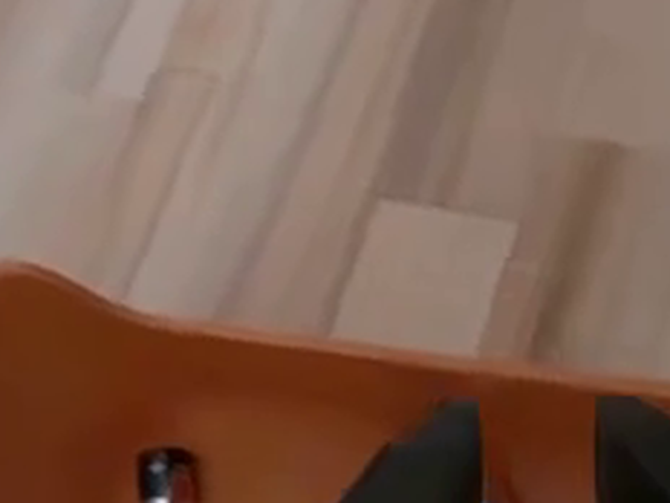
> Would you say the spot at pixel (7,449) or the spot at pixel (189,36) is farther from the camera?
the spot at pixel (189,36)
> What's the distance from my viewpoint to the spot at pixel (466,180)? [mm] A rough figure will do.
250 millimeters
> Distance from camera to the spot at pixel (428,195): does it exceed 200 millimeters? True or false?
true
> the camera and the spot at pixel (119,400) less than 500 millimeters apart? True or false?
true
